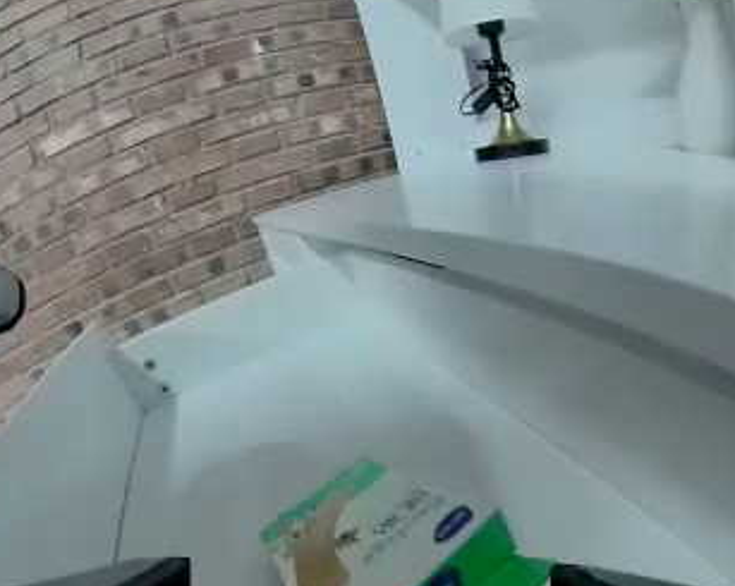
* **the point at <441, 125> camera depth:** 34.0 inches
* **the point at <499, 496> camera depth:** 6.7 inches
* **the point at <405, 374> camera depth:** 12.0 inches
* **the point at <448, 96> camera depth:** 33.8 inches
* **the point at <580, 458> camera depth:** 6.9 inches
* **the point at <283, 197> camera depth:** 35.4 inches
